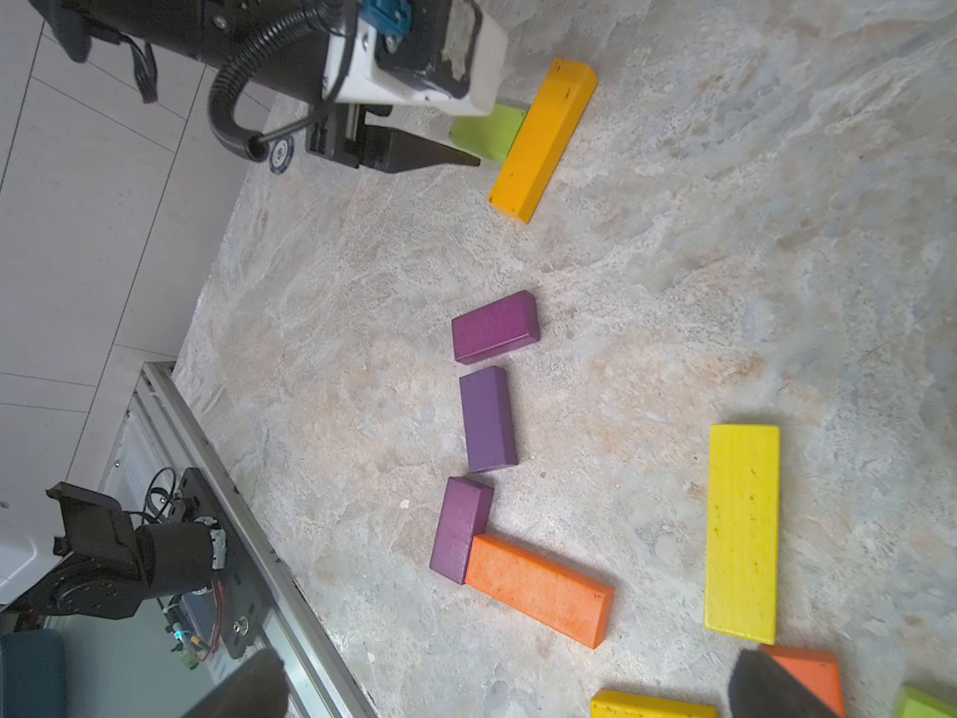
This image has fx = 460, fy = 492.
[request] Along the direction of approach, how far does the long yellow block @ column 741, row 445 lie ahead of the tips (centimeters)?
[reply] 12.4 centimeters
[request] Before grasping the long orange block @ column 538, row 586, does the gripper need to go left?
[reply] no
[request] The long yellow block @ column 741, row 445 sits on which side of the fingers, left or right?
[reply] right
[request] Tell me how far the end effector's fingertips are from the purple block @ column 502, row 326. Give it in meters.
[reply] 0.228 meters
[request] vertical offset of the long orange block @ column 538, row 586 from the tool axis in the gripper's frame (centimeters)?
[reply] down 11.6 centimeters
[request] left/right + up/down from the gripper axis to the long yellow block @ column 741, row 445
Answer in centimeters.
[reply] right 10.9 centimeters, down 2.3 centimeters
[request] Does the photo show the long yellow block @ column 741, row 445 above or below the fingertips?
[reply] above
